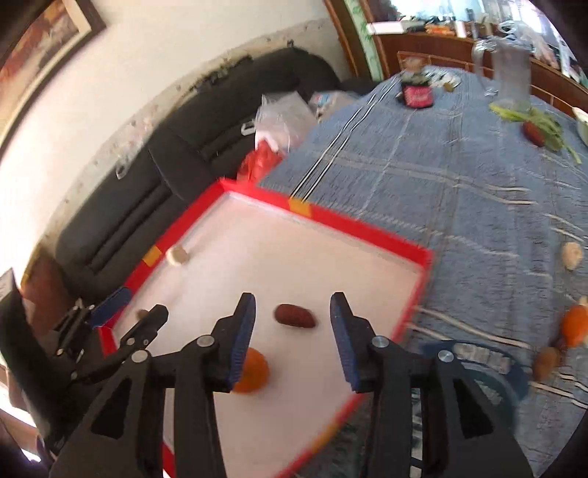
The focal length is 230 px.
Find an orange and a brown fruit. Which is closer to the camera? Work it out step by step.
Orange: at (256, 369), depth ≈ 12.7 cm
Brown fruit: at (289, 314), depth ≈ 15.6 cm
Depths: 12.7 < 15.6
Closer to the camera: orange
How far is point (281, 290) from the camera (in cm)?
18.4
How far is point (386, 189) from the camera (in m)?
0.216
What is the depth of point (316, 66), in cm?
92.7
